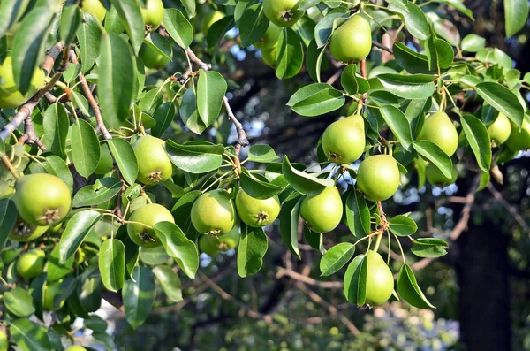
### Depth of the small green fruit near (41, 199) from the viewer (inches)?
Its depth is about 33.0 in.

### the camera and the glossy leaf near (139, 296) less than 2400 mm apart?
yes

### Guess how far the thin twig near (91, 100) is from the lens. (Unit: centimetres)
Roughly 97.8 cm from the viewpoint.

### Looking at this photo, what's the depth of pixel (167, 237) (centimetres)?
Roughly 93.8 cm.

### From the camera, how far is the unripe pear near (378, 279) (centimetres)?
96.5 cm, roughly.

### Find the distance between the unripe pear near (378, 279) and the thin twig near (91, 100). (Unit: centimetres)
Somewhere around 33.1 cm.

